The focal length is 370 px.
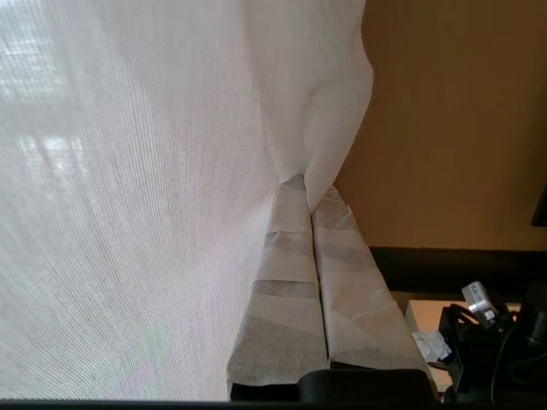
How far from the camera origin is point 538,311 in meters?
0.429

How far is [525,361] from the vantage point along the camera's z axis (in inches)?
17.70

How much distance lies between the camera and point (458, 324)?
483mm

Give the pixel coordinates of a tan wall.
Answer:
[450,113]

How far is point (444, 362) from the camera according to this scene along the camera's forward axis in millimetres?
471

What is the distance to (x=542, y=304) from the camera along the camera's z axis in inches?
16.88

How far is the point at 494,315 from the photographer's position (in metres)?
0.420

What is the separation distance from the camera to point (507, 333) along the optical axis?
1.464 ft
